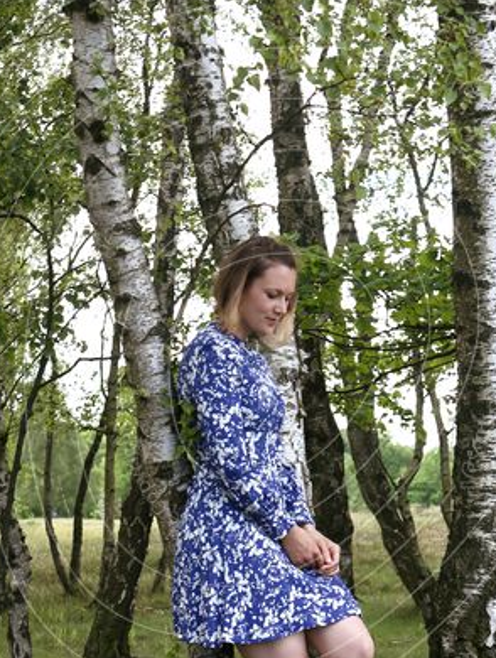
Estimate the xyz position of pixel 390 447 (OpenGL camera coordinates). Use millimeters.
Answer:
(2299, -1917, -25118)

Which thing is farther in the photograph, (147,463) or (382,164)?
(382,164)

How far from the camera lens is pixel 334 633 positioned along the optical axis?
6.69m

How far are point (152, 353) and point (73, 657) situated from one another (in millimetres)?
11614

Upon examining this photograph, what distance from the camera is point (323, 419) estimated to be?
1078cm

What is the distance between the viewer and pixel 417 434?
1675 cm

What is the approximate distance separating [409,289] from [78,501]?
9946mm

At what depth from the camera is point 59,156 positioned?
1112cm

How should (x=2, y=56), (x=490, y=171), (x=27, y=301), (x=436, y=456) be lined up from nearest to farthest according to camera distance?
(x=490, y=171), (x=27, y=301), (x=2, y=56), (x=436, y=456)

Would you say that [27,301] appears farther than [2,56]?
No

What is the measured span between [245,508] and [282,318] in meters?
0.86

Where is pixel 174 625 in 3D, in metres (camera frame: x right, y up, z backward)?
(-0.34, -1.35, -7.11)

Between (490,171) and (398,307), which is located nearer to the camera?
(490,171)

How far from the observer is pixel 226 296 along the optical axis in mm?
6956

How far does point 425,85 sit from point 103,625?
10276mm

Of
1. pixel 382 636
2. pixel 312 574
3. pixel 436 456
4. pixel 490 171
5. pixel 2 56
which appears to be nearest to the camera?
pixel 312 574

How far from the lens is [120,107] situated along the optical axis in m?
10.1

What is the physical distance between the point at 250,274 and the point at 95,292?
126 inches

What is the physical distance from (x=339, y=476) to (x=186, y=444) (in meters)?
4.40

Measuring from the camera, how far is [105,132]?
7.59 m

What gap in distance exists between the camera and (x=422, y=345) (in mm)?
11668

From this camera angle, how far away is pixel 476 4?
829 centimetres

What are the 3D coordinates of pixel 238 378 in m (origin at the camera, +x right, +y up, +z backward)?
(-0.04, -0.22, -6.84)
